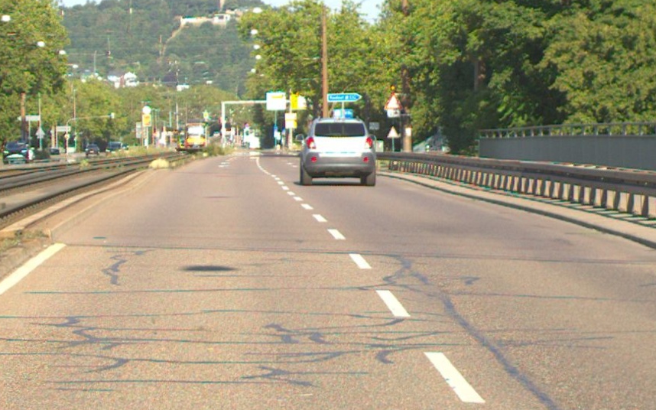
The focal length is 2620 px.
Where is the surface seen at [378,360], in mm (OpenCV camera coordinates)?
(316, 980, 16687)

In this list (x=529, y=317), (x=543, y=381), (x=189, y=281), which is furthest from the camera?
(x=189, y=281)

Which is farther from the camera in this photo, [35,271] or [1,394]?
[35,271]

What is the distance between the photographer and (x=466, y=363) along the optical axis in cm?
1652

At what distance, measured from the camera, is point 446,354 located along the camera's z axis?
1709cm

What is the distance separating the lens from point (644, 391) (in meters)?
15.0

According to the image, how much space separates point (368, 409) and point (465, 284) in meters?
9.70

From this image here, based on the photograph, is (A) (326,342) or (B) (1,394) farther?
(A) (326,342)

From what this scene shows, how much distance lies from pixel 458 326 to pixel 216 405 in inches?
209

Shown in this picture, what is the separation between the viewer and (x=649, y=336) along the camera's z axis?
1856 cm

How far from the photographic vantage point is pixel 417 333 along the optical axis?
18716 millimetres

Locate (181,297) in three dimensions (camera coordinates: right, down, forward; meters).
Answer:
(-1.23, 0.78, 22.05)

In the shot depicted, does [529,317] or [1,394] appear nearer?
[1,394]

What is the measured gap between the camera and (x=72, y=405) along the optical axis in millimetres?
14259

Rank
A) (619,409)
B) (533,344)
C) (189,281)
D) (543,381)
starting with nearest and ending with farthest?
1. (619,409)
2. (543,381)
3. (533,344)
4. (189,281)

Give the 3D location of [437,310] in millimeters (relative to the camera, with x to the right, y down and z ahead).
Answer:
(867, 821, 20706)

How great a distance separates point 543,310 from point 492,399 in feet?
20.5

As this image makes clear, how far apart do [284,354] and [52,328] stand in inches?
91.5

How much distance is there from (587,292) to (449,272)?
8.74 feet

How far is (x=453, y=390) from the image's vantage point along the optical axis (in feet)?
49.2

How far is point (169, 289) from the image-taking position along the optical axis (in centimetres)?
2311

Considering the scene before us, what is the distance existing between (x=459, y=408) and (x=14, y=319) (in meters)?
6.12

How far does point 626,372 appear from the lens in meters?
16.1
